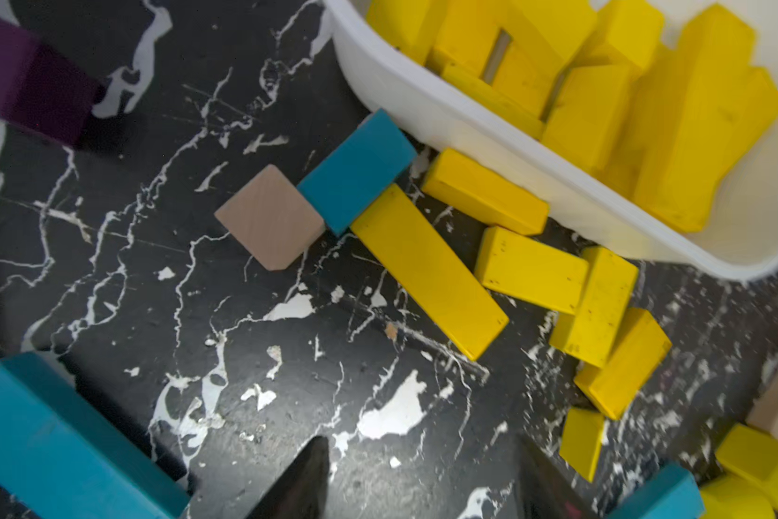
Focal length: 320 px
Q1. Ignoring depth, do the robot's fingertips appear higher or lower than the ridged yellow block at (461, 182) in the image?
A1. The robot's fingertips are lower in the image.

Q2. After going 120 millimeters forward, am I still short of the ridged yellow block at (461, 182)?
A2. No.

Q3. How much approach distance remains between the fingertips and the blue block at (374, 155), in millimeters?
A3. That'd be 79 millimeters.

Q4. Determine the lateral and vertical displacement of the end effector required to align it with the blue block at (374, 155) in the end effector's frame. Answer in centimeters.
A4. Shift 2.1 centimeters to the left and 7.0 centimeters up.

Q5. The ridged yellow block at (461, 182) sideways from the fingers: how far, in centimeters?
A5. Around 1.7 centimeters to the right.

